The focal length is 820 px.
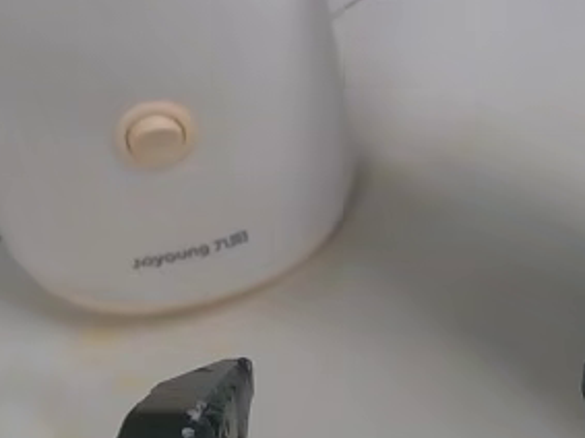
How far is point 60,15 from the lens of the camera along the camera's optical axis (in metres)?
0.230

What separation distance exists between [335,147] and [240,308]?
0.068 m

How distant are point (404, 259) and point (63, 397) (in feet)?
0.417

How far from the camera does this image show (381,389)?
250 millimetres

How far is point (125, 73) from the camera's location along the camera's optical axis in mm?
239

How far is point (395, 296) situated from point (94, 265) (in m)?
0.106

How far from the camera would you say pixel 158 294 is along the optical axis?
294 millimetres

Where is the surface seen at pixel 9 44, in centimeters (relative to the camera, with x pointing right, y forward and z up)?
(-7.9, 23.9, 4.8)

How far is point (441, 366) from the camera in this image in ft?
0.828

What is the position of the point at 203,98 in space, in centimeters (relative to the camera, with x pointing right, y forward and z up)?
(-2.6, 24.9, 3.5)

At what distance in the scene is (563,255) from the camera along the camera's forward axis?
0.927 ft

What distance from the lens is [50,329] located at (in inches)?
11.69

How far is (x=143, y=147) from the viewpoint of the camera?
10.02 inches

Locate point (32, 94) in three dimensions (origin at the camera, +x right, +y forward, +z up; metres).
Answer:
(-0.076, 0.248, 0.036)

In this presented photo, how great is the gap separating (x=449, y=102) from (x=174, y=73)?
5.83 inches

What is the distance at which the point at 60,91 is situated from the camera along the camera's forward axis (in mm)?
245
